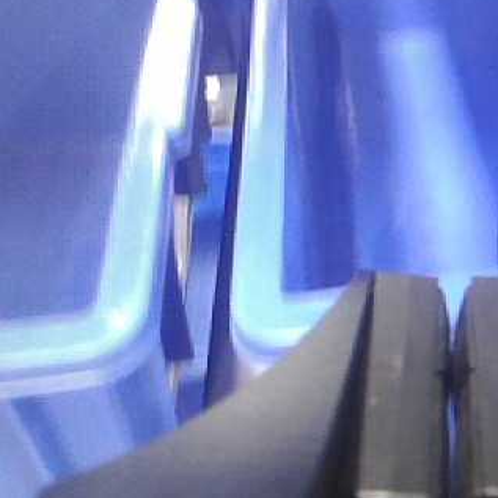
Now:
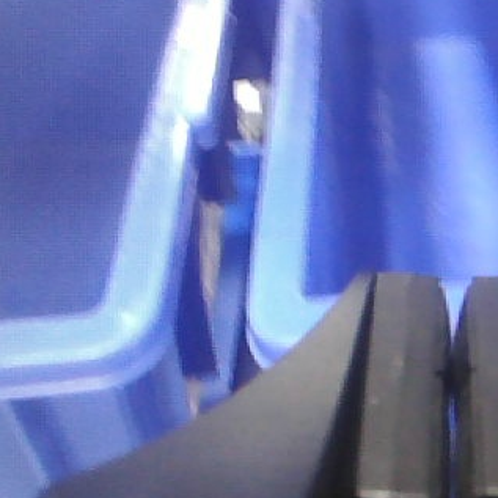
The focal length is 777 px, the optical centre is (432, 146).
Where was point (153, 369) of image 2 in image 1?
[142, 366]
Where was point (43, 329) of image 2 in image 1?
[39, 328]
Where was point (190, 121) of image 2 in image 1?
[166, 127]
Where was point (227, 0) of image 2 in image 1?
[195, 2]
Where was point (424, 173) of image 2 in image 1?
[392, 168]
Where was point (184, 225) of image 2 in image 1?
[165, 226]
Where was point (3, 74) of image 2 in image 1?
out of view
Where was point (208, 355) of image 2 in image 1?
[188, 348]
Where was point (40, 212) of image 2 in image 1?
[16, 214]
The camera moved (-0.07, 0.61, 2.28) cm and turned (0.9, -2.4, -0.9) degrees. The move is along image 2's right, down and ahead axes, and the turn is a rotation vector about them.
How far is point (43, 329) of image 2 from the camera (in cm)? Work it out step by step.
Match in image 1: (39, 328)
Lens distortion: small
Without the rotation = (39, 328) rotated by (-0.9, 2.4, 0.9) degrees = (75, 331)
Shift in x = 75 − 43 = 32 px
Pixels from centre = 75 − 432 = -357 px
Depth = (focal length × move right − pixels from centre × move ahead) / shift = (777 × (-0.07) − (-357) × 2.28) / 32 = (-54.39 − (-813.96)) / 32 = 759.57 / 32 = 23.7 cm
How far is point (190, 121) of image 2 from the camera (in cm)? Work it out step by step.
Match in image 1: (166, 127)
Lens distortion: small
Without the rotation = (166, 127) rotated by (-0.9, 2.4, 0.9) degrees = (202, 136)
Shift in y = 136 − 121 = 15 px
Pixels from centre = 136 − 146 = -10 px
Depth = (focal length × move down − pixels from centre × move ahead) / shift = (777 × 0.61 − (-10) × 2.28) / 15 = (473.97 − (-22.8)) / 15 = 496.77 / 15 = 33.1 cm
